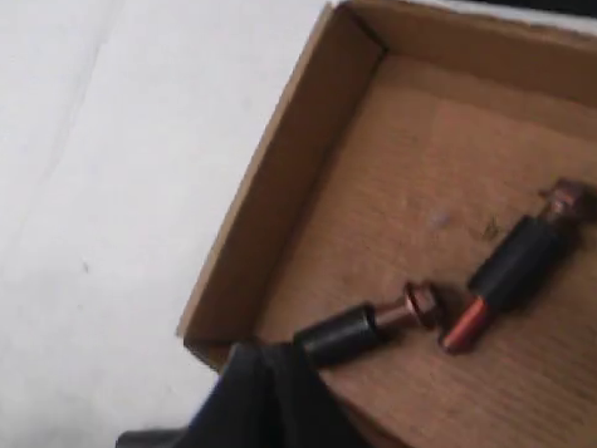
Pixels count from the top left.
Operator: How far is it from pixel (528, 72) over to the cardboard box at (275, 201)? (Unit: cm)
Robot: About 10.6 cm.
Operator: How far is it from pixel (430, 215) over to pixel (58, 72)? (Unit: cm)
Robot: About 25.4 cm.
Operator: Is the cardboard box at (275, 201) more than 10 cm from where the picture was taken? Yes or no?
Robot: Yes.
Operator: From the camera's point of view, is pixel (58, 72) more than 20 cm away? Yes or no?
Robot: Yes.
